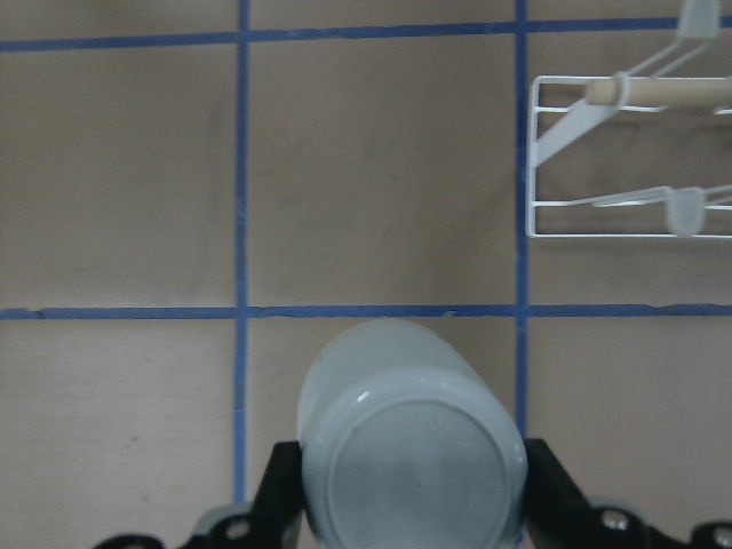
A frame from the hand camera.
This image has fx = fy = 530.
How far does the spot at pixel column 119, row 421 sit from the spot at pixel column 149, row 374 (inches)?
1.9 in
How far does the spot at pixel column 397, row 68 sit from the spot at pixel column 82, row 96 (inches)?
10.5 in
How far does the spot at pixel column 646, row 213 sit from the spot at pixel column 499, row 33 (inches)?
7.7 in
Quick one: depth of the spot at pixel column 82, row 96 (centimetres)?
45.0 cm
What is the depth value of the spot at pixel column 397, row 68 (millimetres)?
448 mm
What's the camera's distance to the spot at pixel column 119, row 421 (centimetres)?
45.4 cm
